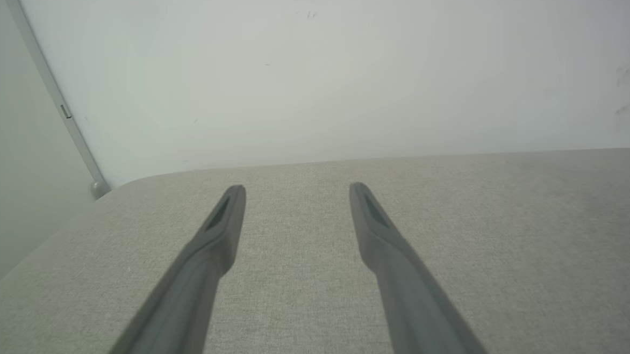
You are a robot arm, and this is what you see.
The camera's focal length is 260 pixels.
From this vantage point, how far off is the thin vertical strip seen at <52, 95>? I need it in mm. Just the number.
640

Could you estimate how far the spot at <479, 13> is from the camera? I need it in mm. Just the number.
534

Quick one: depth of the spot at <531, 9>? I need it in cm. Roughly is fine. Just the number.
52

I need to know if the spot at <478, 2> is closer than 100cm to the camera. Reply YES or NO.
YES

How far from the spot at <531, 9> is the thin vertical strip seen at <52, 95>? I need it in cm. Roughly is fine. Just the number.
116

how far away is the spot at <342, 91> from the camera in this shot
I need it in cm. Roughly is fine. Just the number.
63

